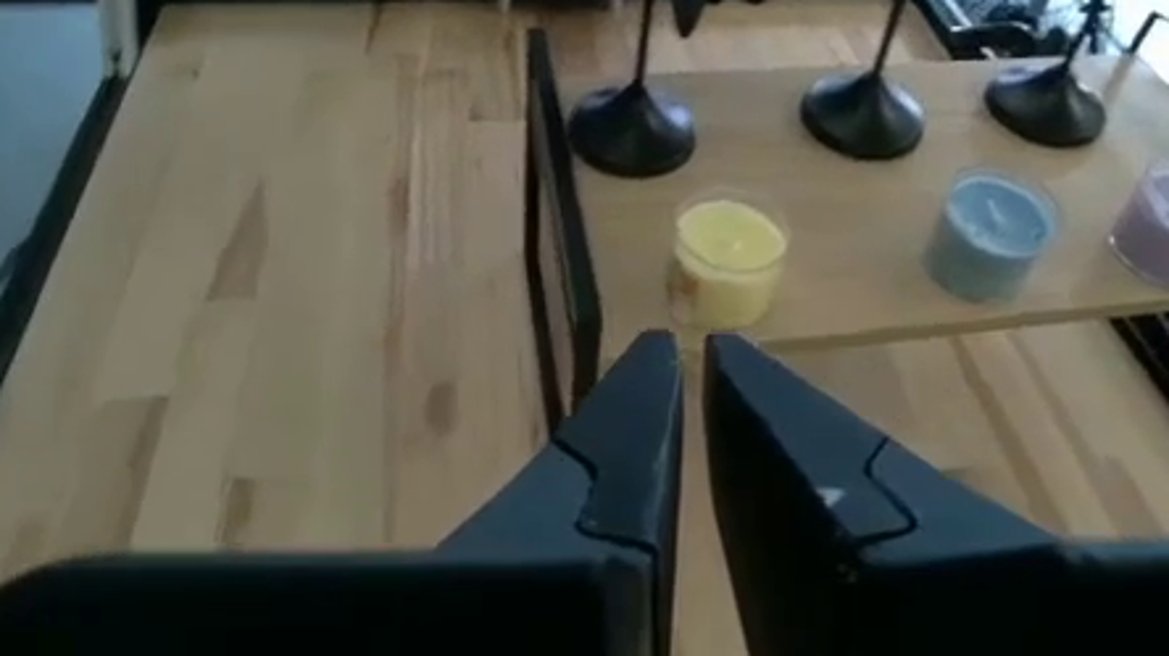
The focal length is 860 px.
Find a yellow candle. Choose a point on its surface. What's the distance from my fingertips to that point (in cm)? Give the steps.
Where the fingertips would meet: pixel (705, 362), depth ~ 10.9 cm
Yellow candle: pixel (730, 238), depth ~ 36.2 cm
Forward = object depth - fingertip depth = 36.2 - 10.9 = 25.3 cm
Right of the fingertips ~ 3.5 cm
Down from the fingertips ~ -0.9 cm
Distance = sqrt(forward**2 + right**2 + down**2) = sqrt(25.3**2 + 3.5**2 + (-0.9)**2) = 25.6 cm
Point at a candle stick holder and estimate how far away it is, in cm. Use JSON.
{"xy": [859, 111], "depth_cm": 46.5}
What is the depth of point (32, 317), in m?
0.522
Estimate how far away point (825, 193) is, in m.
0.440
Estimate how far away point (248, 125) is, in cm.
66.4
